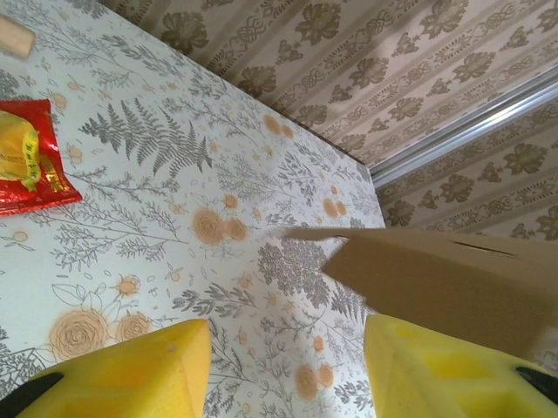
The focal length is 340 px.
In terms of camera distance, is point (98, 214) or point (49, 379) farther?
point (98, 214)

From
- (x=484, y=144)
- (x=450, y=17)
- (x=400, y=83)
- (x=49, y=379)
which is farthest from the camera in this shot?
(x=484, y=144)

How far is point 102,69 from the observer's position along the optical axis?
0.378 m

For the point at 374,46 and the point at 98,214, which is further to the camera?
the point at 374,46

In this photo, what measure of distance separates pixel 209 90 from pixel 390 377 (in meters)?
0.500

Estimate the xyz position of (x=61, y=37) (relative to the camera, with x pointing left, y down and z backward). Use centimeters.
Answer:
(23.4, -18.3, -35.6)

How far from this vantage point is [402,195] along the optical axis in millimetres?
827

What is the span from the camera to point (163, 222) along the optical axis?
0.355m

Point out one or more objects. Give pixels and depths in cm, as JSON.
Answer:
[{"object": "red packet", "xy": [26, 165], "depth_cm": 27.1}]

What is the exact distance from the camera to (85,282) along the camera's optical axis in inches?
10.92

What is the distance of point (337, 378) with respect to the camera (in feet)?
1.473

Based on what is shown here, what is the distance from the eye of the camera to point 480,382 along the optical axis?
0.059 m

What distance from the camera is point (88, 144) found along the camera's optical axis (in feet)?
1.080

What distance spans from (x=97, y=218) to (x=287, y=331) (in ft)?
0.825

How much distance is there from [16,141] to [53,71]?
0.352ft

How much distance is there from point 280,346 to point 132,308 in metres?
0.183

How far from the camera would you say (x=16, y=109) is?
28.0cm

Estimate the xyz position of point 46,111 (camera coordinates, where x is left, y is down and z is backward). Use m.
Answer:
(0.210, -0.088, -0.300)
